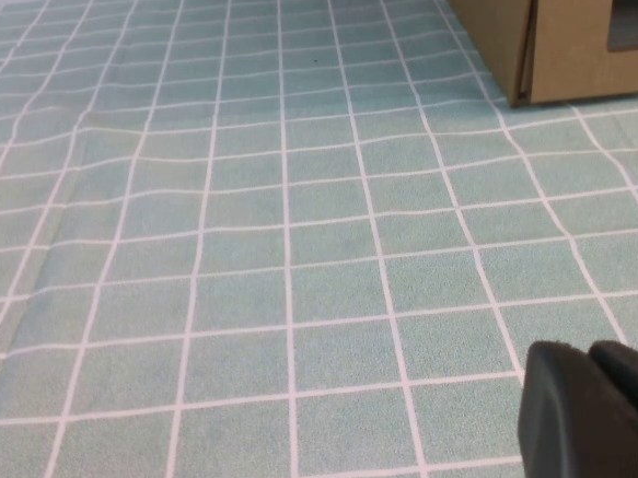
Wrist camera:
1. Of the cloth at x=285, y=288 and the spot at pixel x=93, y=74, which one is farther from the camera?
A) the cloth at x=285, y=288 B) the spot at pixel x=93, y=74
B
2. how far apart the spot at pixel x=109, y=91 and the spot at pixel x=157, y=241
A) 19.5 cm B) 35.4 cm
A
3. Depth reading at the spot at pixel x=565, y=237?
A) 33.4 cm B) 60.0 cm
A
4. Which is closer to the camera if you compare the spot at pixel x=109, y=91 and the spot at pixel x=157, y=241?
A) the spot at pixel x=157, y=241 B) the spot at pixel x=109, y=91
A
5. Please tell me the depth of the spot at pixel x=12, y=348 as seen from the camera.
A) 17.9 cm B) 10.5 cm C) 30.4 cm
C
